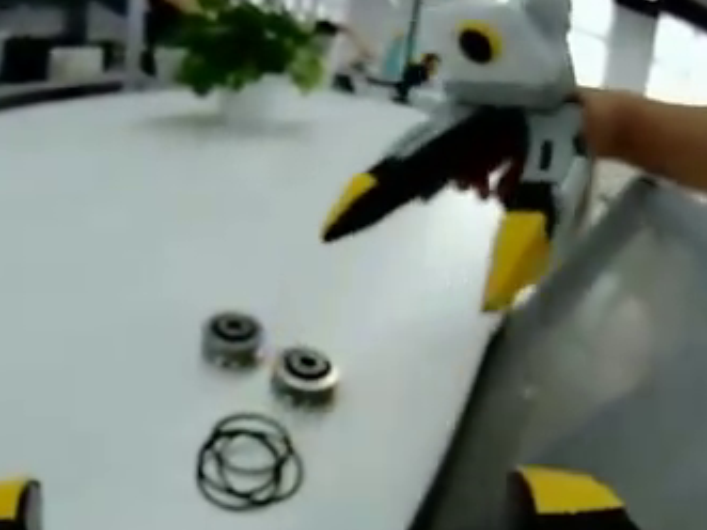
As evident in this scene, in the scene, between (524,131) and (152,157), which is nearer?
(524,131)

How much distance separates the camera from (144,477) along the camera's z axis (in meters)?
0.192

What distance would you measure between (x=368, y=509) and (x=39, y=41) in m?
2.582

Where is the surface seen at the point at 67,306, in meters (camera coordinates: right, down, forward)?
(-0.212, 0.032, 0.290)

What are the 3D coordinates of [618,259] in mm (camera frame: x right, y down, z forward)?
(205, -5, 307)

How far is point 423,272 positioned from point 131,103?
99.5 centimetres

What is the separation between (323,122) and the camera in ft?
3.775

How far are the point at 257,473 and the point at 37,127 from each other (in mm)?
892

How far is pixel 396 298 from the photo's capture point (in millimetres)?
410

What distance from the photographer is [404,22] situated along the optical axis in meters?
4.548

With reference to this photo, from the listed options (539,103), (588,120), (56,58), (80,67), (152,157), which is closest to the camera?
(539,103)

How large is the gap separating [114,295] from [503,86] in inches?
12.28

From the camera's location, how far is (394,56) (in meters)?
2.092

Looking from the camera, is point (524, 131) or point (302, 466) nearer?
point (302, 466)

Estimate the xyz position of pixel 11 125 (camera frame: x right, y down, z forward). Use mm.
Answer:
(-715, -312, 737)

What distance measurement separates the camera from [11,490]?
72 millimetres

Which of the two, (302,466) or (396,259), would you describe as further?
(396,259)

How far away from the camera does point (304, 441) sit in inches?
9.53

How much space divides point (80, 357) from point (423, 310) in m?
0.280

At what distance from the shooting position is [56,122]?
786mm

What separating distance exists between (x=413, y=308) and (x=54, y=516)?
0.319 m

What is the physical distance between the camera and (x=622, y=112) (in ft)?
0.912

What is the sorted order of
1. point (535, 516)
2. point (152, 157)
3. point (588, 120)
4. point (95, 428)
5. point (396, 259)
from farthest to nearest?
point (152, 157), point (396, 259), point (588, 120), point (95, 428), point (535, 516)
